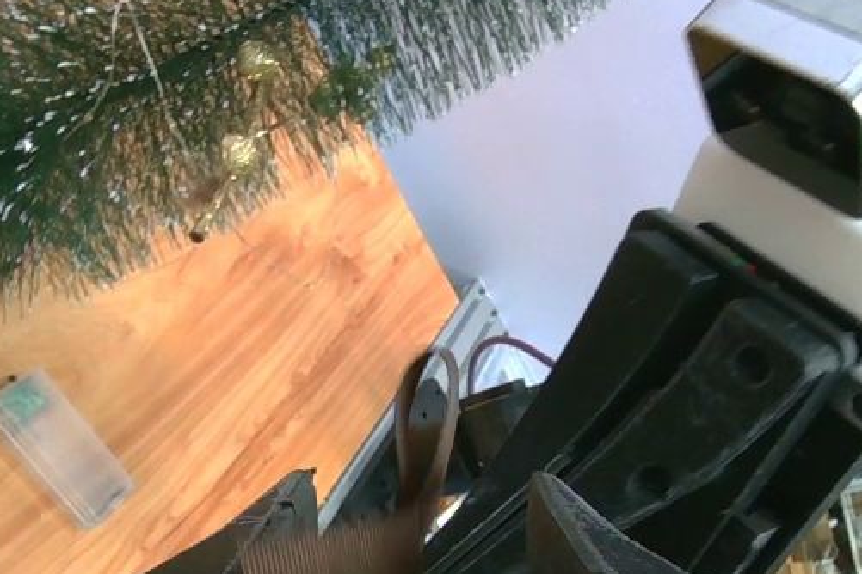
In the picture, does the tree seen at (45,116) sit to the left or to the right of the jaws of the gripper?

Left.

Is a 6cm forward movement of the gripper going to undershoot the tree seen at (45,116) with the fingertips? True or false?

True.

